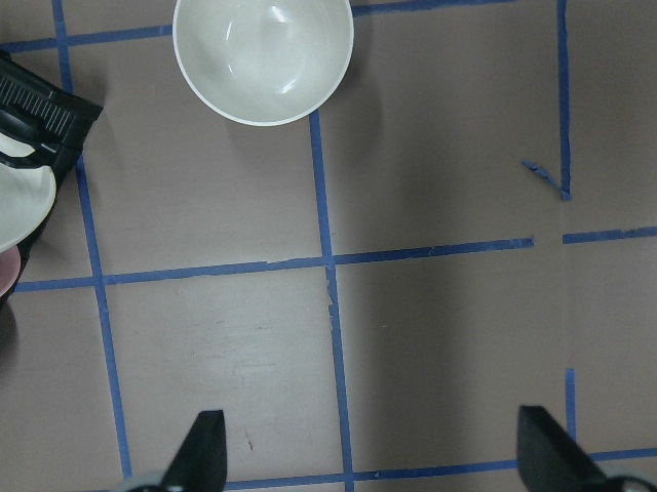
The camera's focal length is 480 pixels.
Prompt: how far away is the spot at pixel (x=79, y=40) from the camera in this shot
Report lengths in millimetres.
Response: 467

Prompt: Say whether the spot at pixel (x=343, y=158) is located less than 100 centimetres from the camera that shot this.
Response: yes

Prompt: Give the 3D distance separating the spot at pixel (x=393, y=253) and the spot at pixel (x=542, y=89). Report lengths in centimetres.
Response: 21.6

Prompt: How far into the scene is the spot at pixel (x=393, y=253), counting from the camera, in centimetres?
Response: 48.7

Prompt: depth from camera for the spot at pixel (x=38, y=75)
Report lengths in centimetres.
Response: 47.0

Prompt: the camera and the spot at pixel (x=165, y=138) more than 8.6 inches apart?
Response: yes

